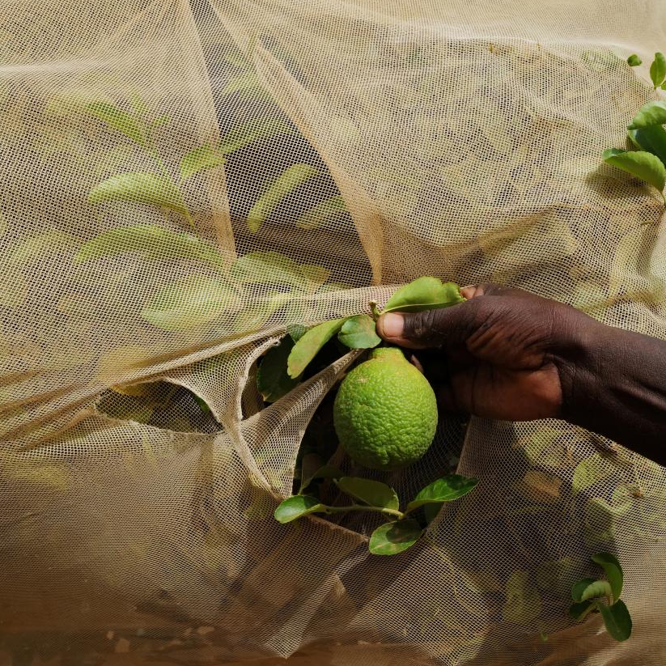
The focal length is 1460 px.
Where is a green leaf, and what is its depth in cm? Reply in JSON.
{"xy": [148, 245], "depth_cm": 86.4}
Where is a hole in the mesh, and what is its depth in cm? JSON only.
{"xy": [328, 449], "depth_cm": 93.1}
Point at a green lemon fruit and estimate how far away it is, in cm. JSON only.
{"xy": [386, 412], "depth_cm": 85.1}
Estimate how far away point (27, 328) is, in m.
0.84
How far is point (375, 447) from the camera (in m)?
0.86
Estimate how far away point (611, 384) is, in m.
0.88
